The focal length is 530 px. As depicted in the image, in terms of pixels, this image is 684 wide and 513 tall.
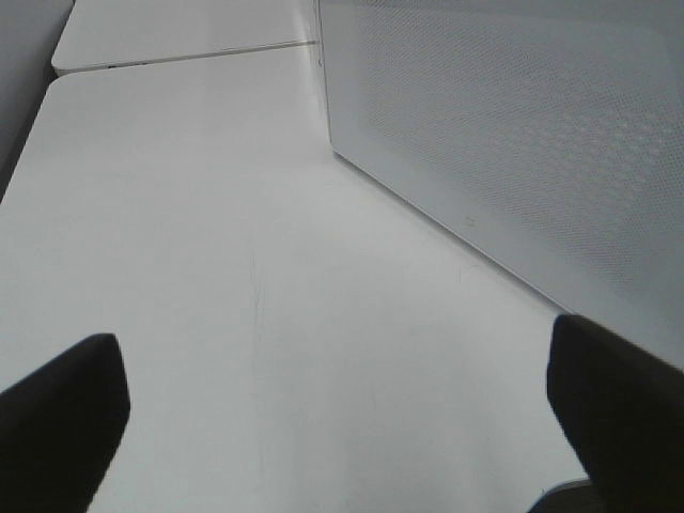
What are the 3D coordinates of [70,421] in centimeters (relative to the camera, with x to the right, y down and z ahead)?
(-5.0, 3.5, 9.8)

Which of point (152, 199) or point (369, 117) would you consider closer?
point (369, 117)

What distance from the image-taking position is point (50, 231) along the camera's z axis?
20.29 inches

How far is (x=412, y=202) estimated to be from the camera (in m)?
0.493

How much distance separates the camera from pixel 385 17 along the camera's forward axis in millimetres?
389

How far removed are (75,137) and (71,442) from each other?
593mm

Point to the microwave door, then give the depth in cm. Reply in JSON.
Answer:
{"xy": [513, 140], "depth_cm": 34.9}

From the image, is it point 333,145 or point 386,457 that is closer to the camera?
point 386,457

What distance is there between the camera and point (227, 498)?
13.55 inches

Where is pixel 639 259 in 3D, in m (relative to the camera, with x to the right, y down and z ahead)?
(0.180, 0.016, 0.321)

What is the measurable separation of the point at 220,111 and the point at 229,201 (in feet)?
0.501

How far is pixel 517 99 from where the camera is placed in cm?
32.8

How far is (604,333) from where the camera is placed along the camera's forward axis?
0.107m

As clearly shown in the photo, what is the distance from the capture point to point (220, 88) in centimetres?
65.7

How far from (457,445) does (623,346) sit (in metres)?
0.284

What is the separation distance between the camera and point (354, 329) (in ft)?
1.377

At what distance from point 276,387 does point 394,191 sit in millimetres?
216

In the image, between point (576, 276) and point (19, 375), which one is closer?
point (576, 276)
